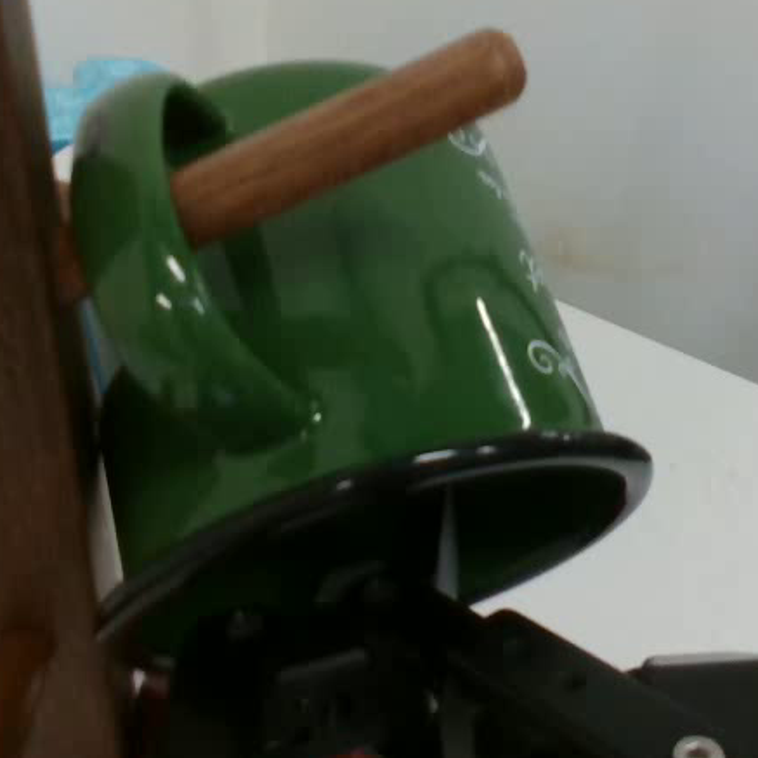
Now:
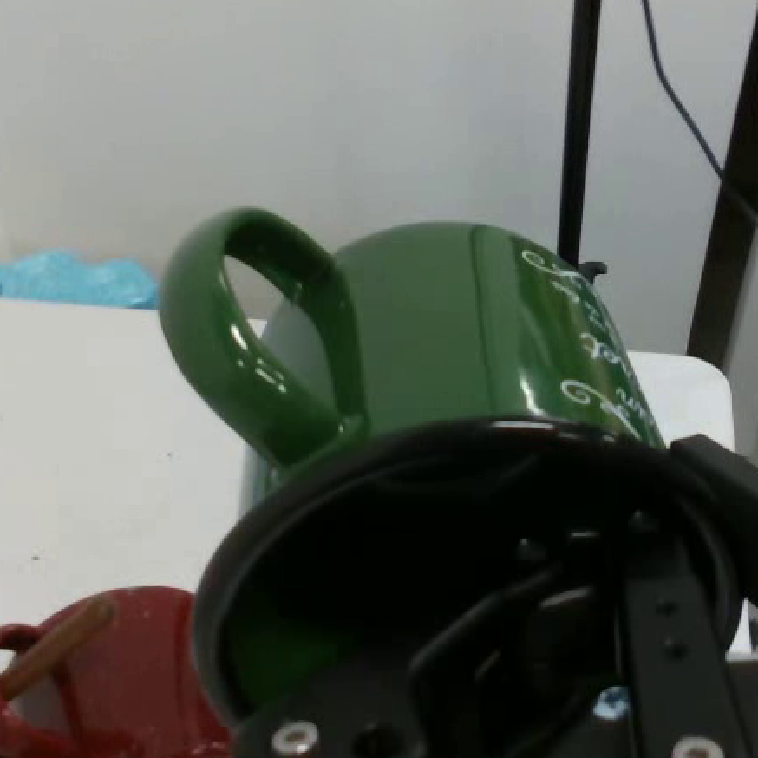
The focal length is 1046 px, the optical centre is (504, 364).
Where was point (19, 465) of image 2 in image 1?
hidden
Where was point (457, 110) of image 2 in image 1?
out of view
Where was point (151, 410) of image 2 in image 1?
hidden
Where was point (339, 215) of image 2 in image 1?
[614, 229]
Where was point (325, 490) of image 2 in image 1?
moved
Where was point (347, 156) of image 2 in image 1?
[651, 168]
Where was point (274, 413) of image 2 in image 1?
moved
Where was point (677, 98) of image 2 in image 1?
out of view
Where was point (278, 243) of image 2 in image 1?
moved
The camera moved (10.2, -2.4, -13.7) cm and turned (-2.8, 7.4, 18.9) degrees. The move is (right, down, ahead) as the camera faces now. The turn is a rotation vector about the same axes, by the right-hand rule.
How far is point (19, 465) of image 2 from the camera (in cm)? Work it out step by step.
Same point in image 1: hidden, so can't triangulate
Estimated depth ≈ 61.4 cm
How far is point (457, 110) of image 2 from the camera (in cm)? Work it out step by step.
Same point in image 1: out of view, so can't triangulate
Estimated depth ≈ 105.8 cm
